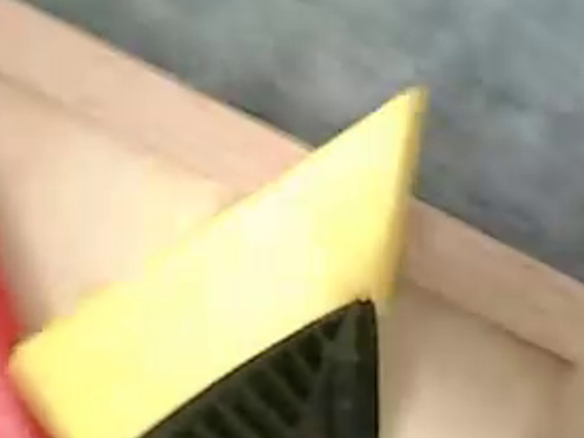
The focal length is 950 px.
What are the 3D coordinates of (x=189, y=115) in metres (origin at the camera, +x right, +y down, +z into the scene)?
(-0.014, -0.014, 0.134)

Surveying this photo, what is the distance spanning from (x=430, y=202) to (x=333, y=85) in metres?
0.022

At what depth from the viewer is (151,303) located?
13.8 centimetres

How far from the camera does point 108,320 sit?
0.139 m

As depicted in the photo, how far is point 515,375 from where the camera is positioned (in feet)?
0.441

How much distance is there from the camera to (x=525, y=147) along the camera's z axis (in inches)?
5.35

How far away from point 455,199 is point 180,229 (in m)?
0.040

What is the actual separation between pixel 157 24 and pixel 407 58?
0.120ft

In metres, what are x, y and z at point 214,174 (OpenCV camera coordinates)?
(-0.011, -0.006, 0.135)

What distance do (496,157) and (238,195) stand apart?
38 mm

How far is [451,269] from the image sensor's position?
0.129 m

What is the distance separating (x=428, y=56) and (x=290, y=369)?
0.051m

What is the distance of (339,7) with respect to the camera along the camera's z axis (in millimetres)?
138

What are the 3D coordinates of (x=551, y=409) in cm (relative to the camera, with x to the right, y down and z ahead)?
(3.6, 2.7, 13.2)

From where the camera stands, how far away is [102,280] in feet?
0.481

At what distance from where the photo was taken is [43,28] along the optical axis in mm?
137

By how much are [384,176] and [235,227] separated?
0.87 inches

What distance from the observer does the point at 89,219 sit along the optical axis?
146 mm
